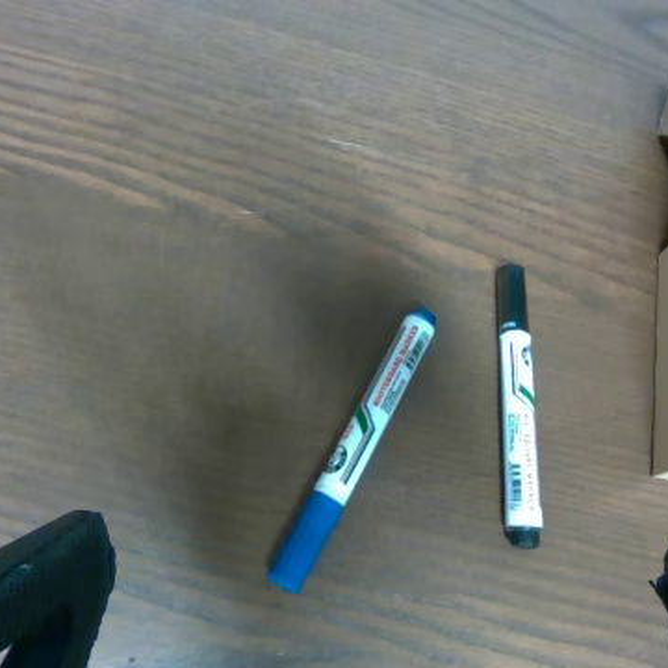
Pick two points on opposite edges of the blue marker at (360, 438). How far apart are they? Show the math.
Physical size ≈ 13.8 cm
Endpoints: (282, 588), (427, 310)
Size in the image = √((427 − 282)² + (588 − 310)²) = 314 px
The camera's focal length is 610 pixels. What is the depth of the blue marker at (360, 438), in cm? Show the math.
Distance = focal length × physical size / size in the image = 610 × 13.8 / 314 = 26.8 cm
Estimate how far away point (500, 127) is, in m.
0.370
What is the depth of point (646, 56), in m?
0.425
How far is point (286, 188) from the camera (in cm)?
32.3
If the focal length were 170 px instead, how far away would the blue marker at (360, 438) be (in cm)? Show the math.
Distance = focal length × physical size / size in the image = 170 × 13.8 / 314 = 7.5 cm
